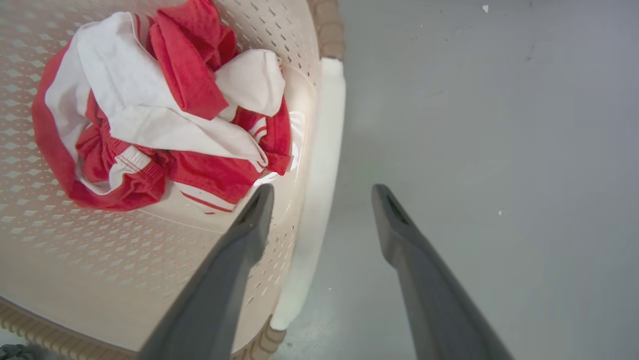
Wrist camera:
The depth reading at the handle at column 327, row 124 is 116 mm.
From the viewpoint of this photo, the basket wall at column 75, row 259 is 202 mm away.
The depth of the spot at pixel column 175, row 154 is 248 mm.
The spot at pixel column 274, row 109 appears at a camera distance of 235 mm.
